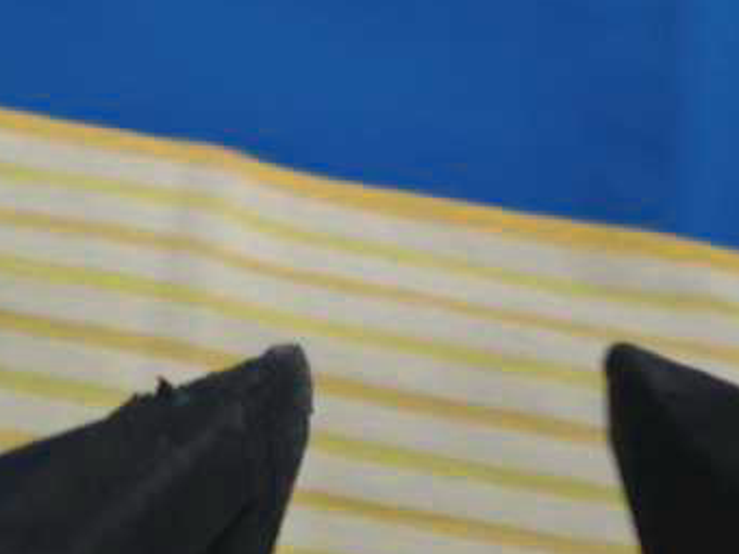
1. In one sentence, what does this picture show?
Two black gripper fingers are in front of a white cloth with yellow and orange stripes, with a plain blue area beyond it.
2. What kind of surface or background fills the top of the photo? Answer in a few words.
A plain blue surface
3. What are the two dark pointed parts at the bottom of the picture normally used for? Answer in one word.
Gripping
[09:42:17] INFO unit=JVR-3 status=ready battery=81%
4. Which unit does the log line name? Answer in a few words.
JVR-3
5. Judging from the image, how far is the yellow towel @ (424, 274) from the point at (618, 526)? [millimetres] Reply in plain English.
About 74 mm.
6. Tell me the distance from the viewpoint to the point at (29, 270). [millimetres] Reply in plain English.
About 318 mm from the camera.
